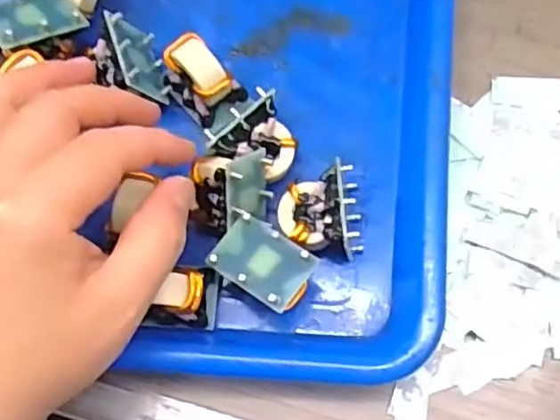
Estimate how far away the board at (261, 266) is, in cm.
25.8
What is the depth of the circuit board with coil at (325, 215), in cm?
26.7
